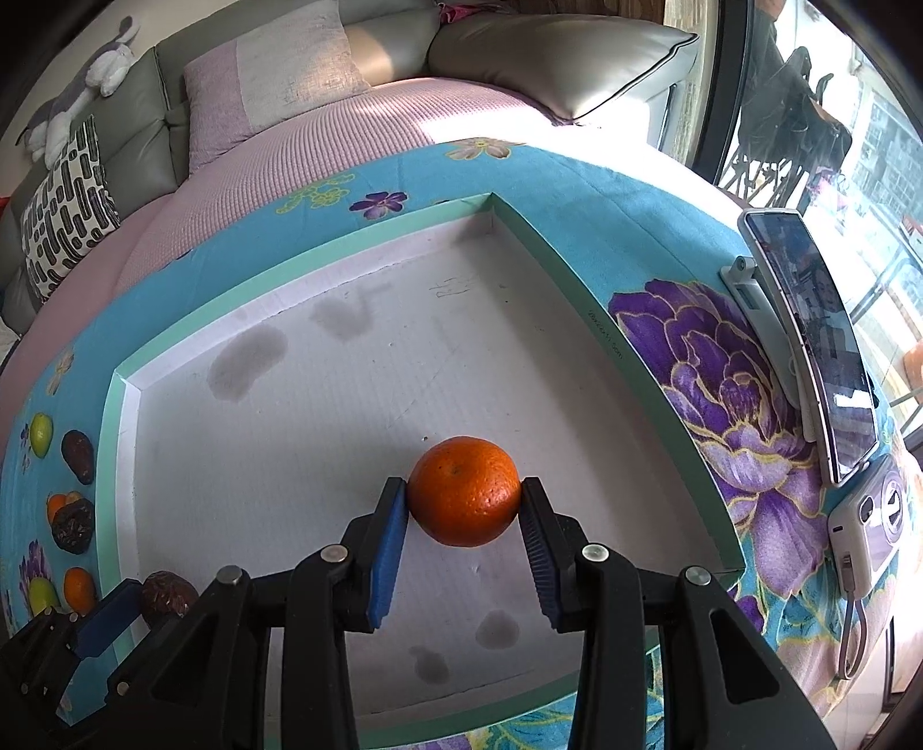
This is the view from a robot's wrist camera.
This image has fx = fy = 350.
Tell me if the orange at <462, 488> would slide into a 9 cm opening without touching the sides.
Yes
